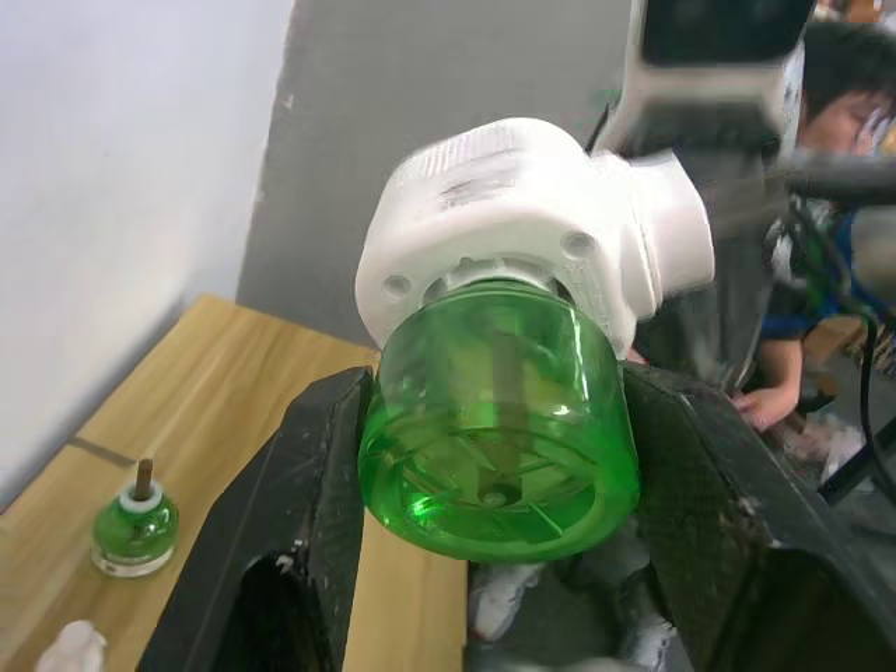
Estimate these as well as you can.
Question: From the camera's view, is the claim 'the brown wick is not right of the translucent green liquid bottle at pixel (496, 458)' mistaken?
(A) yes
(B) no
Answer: B

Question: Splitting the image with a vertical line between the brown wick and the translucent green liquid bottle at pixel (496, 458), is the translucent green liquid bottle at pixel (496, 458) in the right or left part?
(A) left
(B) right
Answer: B

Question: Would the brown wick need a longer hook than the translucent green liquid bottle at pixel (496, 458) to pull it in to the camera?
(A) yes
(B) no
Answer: A

